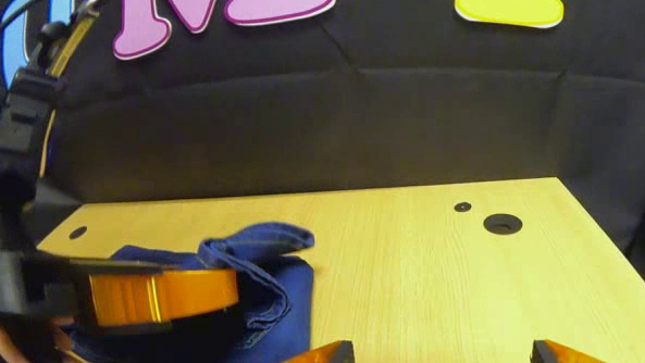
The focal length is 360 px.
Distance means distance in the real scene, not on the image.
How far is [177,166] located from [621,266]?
29.27 inches

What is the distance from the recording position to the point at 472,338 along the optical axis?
0.287m

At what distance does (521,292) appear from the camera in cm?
32.4

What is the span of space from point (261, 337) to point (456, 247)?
0.280m

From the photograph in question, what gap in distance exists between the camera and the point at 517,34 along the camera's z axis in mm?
395

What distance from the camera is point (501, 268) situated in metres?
0.371

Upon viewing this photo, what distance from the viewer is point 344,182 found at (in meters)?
0.615

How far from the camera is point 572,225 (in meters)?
0.404

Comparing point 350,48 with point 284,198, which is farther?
point 284,198

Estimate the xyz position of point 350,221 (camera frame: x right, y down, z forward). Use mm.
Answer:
(43, 70, 545)

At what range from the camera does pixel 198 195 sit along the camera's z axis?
2.222 feet

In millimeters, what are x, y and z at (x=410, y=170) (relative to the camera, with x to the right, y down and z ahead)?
(149, -22, 579)

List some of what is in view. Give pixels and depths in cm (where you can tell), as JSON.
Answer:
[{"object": "jeans", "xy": [277, 301]}, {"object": "table", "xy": [435, 264], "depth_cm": 40.9}]

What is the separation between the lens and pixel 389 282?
0.398 metres

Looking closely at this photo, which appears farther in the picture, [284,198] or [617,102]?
[284,198]

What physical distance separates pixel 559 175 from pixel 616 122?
158mm

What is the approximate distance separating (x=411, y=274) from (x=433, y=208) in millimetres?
169

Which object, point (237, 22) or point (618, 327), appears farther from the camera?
point (237, 22)
